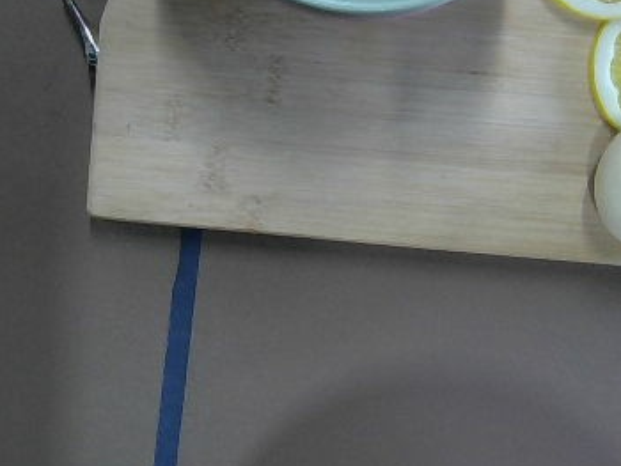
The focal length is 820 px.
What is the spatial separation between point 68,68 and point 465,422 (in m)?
0.22

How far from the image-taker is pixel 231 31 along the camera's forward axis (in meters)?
0.32

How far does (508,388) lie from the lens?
0.36 meters

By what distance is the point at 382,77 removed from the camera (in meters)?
0.33

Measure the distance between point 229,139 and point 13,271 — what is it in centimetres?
10.7

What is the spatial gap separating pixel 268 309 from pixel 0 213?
0.390ft

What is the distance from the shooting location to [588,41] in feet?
1.12

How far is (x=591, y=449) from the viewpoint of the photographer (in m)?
0.37

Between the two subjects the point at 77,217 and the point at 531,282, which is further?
the point at 531,282

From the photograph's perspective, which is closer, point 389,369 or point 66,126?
point 66,126

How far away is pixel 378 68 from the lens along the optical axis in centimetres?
33.2

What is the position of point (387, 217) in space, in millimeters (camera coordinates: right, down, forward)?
(31, -7, 342)

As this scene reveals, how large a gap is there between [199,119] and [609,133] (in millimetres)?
166

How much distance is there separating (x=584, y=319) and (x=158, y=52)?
0.688ft

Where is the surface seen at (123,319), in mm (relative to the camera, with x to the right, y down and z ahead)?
(-79, 37, 341)

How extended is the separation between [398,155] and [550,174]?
6.3 centimetres

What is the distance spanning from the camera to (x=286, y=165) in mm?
333

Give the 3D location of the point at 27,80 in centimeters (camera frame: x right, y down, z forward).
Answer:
(-11.6, -6.3, 32.4)

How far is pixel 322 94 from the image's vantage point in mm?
330

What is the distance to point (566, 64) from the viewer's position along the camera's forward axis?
1.122ft
